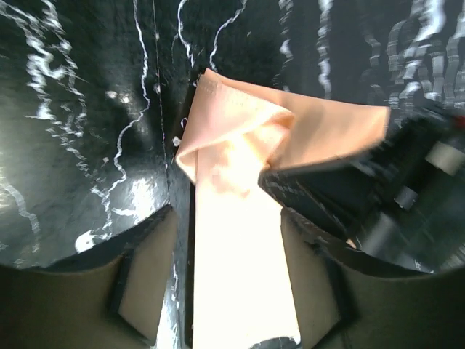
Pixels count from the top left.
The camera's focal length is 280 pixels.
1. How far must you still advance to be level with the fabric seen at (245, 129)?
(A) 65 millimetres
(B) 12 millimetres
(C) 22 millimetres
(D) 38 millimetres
A
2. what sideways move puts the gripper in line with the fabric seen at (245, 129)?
10 millimetres right
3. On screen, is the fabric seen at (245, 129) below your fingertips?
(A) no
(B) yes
A
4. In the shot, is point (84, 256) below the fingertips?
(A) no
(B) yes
B
